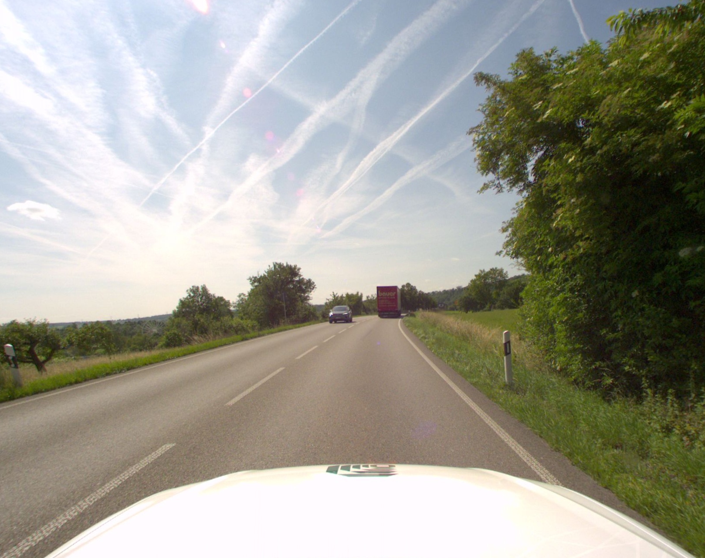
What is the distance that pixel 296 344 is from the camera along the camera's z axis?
17175 millimetres

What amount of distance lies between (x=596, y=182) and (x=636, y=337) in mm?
2813

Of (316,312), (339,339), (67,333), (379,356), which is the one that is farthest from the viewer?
(316,312)

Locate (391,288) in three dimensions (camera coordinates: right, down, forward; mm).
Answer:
(4669, 1254, 51373)

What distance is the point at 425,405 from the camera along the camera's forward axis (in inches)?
243

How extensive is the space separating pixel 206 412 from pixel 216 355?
8089 millimetres

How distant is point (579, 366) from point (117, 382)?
9121 millimetres

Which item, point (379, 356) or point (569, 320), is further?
point (379, 356)

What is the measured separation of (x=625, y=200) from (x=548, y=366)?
4.67 m

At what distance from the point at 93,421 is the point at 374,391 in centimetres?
424

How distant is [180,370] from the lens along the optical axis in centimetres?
1050

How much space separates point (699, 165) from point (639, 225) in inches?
38.6

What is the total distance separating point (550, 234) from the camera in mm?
7792

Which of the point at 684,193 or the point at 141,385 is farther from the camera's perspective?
the point at 141,385

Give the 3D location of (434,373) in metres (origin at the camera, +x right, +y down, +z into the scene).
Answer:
(1.81, 2.09, 9.29)

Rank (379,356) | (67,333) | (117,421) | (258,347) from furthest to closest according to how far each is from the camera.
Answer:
(67,333), (258,347), (379,356), (117,421)

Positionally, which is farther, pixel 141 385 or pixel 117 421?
pixel 141 385

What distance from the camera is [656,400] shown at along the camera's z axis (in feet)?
20.2

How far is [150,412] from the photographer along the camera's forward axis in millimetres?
6146

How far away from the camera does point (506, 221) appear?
1173 centimetres

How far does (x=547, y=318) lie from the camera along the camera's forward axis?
9213 millimetres

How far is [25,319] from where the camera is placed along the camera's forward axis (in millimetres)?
25182

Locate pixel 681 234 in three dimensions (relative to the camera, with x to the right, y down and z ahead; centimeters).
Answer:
(487, -62, 628)
